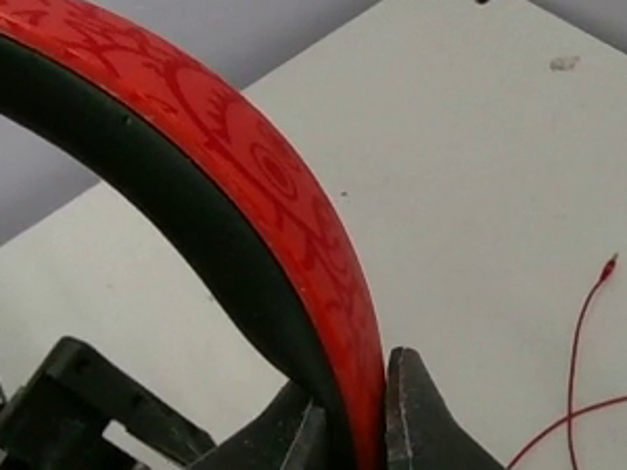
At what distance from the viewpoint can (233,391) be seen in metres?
0.722

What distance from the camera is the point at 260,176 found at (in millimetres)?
109

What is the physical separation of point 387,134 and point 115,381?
52.2 cm

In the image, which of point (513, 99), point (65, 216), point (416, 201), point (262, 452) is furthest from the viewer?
point (65, 216)

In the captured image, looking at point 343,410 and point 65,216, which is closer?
point 343,410

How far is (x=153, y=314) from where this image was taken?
0.811m

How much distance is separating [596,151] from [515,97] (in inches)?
4.73

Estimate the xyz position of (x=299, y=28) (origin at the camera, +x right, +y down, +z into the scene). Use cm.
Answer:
(-1.5, -25.5, 103.3)

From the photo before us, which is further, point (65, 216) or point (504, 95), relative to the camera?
point (65, 216)

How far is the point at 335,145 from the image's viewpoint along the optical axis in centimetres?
88.6

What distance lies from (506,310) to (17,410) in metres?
0.416

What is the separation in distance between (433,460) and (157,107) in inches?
2.15

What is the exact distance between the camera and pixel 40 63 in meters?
0.105

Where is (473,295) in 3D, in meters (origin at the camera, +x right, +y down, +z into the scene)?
(0.140, 0.053, 0.705)

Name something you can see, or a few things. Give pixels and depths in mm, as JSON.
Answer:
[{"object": "black-and-red headband", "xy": [203, 149], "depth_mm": 104}]

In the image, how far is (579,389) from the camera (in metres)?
0.616

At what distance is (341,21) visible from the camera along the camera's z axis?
106.2 centimetres

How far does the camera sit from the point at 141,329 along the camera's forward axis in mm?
802
